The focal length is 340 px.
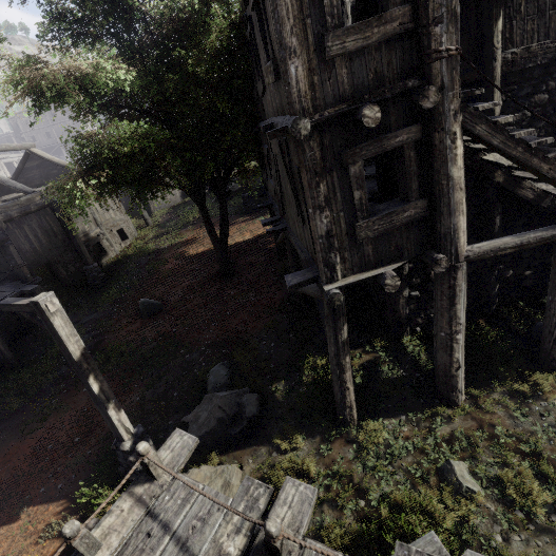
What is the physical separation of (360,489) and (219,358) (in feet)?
18.3

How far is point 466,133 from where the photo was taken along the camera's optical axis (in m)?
5.57

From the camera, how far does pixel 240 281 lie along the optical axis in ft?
48.5

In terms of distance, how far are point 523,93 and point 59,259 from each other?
67.4 ft

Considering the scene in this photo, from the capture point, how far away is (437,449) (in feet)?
22.3

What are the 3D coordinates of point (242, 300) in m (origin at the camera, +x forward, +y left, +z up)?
(13.42, 1.44, -0.86)

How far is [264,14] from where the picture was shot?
5.03 meters

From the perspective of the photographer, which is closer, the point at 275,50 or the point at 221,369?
the point at 275,50

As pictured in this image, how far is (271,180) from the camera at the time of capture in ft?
36.6

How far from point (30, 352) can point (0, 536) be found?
26.6ft

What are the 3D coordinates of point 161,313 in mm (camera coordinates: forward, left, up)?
(14167, 4889, -1488)

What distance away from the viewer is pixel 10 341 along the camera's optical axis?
15.2 meters

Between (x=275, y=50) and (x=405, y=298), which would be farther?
(x=405, y=298)

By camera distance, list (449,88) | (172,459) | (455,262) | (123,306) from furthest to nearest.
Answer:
(123,306) > (455,262) > (172,459) > (449,88)

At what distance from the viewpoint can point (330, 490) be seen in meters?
6.60

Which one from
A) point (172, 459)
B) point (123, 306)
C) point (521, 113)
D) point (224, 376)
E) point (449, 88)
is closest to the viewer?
point (449, 88)

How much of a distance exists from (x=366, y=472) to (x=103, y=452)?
657cm

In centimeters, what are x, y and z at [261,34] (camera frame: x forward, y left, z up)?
(590, 31, 437)

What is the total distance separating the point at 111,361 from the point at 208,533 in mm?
8633

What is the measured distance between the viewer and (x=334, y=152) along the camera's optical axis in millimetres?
5374

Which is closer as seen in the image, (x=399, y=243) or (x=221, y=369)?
(x=399, y=243)

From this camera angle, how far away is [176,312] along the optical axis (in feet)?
45.6

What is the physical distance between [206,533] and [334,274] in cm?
427
